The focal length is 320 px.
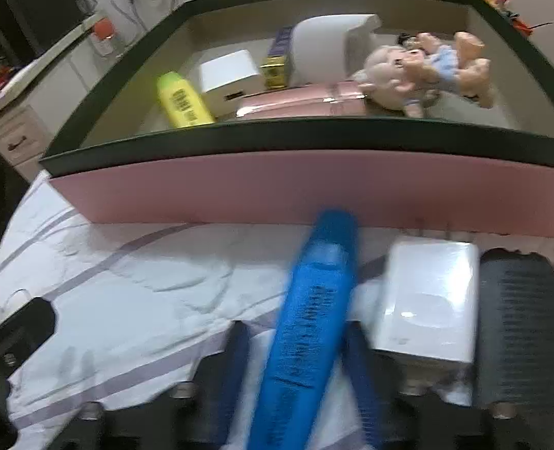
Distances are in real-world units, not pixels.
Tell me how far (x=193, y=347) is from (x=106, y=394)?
0.172ft

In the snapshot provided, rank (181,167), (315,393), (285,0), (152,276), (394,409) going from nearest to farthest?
(394,409)
(315,393)
(181,167)
(152,276)
(285,0)

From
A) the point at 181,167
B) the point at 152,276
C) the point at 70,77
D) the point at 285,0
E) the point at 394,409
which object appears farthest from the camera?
the point at 70,77

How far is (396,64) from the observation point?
146mm

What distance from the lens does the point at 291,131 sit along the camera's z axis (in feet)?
0.344

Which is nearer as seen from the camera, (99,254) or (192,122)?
(99,254)

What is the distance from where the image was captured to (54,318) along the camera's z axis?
11.2 centimetres

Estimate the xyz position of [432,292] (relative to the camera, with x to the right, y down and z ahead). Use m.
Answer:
(0.055, 0.023, 0.101)

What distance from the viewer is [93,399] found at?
116 millimetres

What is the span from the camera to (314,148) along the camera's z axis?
10.8 cm

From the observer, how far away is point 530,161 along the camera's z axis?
0.086 m

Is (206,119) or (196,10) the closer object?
(206,119)

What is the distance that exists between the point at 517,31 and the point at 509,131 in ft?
0.440

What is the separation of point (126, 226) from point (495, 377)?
19.5cm

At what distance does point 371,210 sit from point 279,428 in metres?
0.093

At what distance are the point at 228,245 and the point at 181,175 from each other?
0.040 metres

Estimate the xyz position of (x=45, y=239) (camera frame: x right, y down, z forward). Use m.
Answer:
(-0.168, 0.007, 0.184)

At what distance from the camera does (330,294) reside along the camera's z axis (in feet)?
0.361

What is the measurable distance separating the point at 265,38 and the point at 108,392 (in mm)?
312

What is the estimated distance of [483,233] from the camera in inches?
4.89

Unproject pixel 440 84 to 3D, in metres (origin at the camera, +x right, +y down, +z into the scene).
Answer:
(0.082, -0.074, 0.135)

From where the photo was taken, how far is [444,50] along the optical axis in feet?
0.441

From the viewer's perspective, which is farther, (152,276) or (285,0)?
(285,0)
